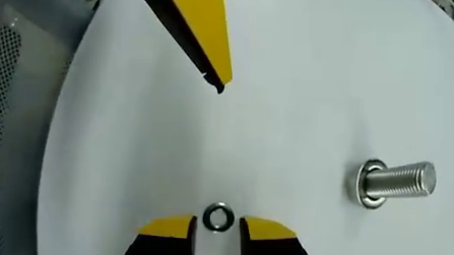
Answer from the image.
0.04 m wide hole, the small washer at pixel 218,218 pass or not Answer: yes
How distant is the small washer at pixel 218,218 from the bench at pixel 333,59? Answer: 0.153 m
